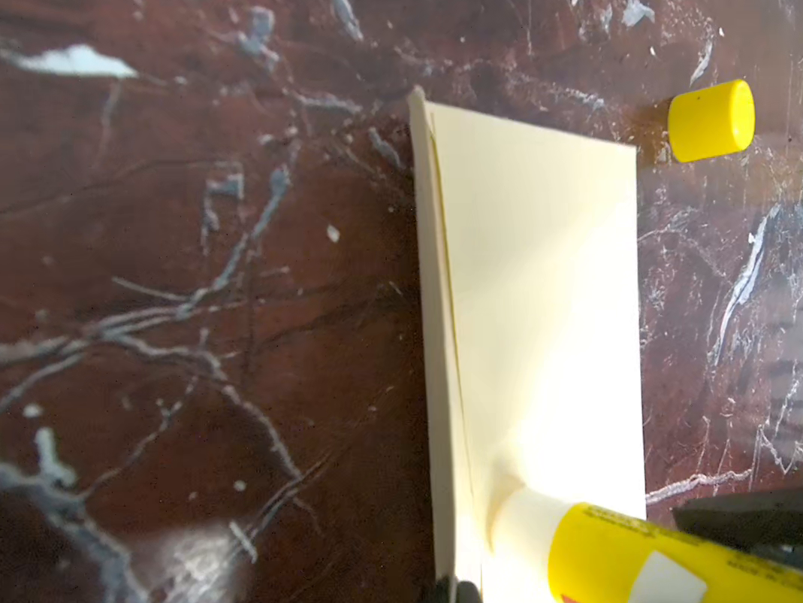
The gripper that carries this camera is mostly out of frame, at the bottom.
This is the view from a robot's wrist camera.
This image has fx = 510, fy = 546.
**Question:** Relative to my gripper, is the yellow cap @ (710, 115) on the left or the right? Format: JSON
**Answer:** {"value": "right"}

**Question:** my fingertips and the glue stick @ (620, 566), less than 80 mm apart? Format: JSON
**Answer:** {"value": true}

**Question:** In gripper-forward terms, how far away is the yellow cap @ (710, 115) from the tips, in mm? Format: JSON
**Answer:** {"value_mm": 145}

